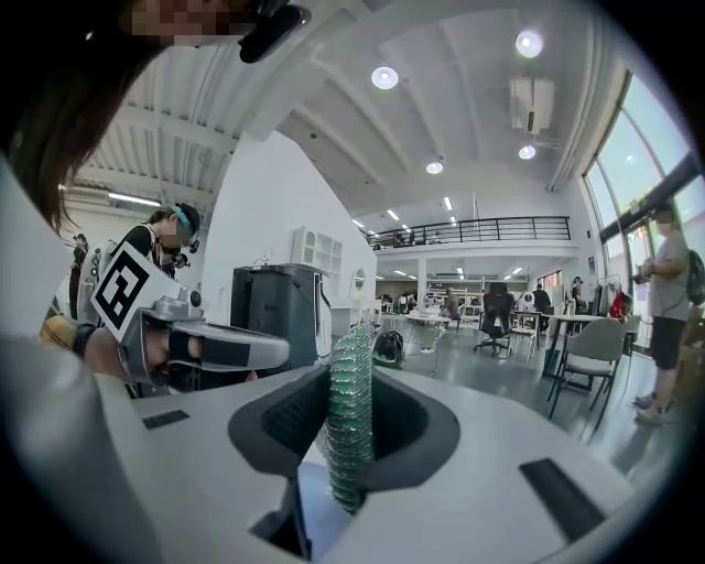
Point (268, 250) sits 2.2 meters from the camera.
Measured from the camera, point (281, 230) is 2.4 meters away.
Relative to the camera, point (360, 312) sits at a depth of 3.6 meters.
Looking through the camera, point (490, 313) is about 2.2 meters away.
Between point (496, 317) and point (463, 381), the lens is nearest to point (463, 381).
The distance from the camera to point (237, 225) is 1.3 meters.
